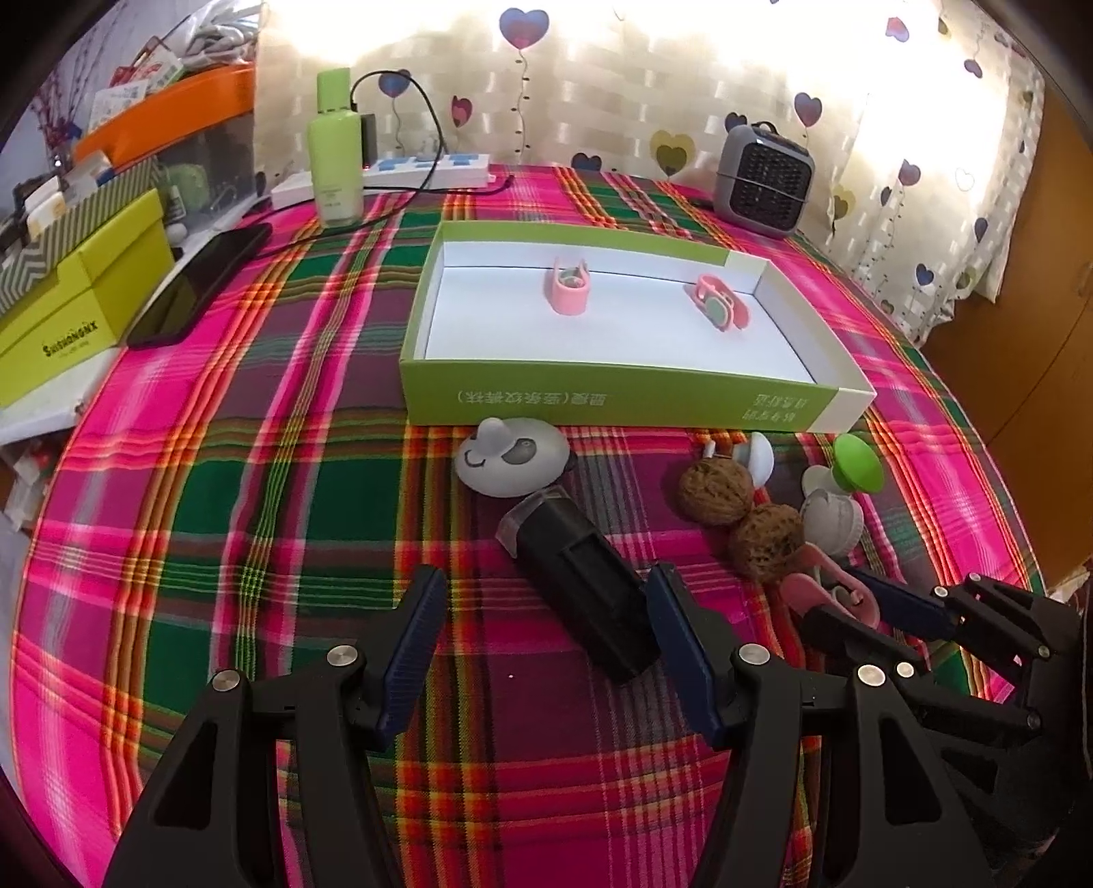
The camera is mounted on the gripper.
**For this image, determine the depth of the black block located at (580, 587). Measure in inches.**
4.8

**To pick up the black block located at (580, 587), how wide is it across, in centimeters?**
2.7

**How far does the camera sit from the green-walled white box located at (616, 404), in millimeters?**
171

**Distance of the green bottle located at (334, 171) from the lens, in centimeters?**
25.8

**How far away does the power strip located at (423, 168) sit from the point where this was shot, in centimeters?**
34.8

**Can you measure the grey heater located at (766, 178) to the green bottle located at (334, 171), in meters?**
0.444

